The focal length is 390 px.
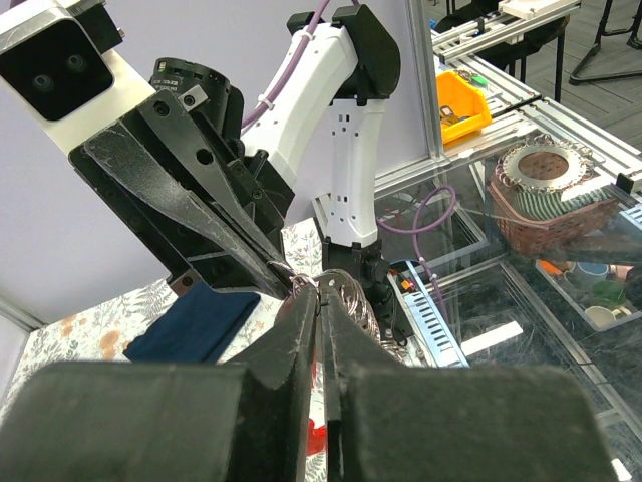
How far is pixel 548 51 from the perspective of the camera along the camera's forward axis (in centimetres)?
230.3

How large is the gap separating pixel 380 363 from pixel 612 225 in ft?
2.303

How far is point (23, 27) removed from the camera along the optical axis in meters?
0.170

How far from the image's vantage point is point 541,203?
0.688 meters

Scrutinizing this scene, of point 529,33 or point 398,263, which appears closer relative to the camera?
point 398,263

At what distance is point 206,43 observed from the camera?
2.077 feet

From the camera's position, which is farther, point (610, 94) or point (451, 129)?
point (610, 94)

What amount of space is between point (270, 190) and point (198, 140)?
15.4cm

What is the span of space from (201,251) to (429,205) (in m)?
0.633

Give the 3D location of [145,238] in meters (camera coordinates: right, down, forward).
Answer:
(-0.098, -0.004, 0.215)

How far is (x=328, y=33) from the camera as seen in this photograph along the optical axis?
1.308 feet

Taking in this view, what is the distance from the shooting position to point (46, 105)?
18.8 cm

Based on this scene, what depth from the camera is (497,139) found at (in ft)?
2.786

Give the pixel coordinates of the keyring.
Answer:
(346, 295)

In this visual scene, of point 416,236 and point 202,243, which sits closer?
point 202,243

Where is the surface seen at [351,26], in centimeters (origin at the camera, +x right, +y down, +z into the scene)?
(2.9, -22.5, 39.7)

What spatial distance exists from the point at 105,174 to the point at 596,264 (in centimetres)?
65.1

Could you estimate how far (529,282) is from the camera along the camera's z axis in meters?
0.594
